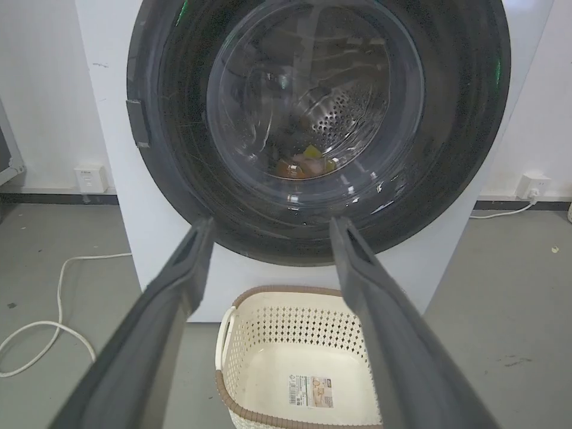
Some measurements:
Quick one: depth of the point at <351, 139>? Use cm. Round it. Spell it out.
Forty-eight centimetres.

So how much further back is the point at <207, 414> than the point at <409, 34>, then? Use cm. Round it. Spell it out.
Fourteen centimetres.

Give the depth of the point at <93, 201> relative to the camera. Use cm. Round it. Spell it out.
One hundred seven centimetres.

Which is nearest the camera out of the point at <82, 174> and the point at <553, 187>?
The point at <82, 174>.

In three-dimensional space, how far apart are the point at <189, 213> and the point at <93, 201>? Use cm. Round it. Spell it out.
Eighty-six centimetres.

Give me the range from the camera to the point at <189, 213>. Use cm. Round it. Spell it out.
Forty-five centimetres.

